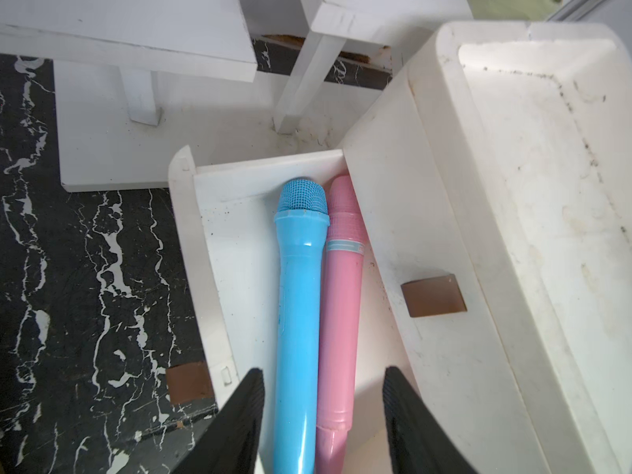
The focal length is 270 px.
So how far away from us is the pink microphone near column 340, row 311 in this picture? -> About 9.0 inches
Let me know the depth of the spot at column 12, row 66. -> About 10.5 inches
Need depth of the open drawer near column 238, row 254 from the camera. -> About 9.2 inches
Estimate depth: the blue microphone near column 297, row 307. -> About 8.4 inches
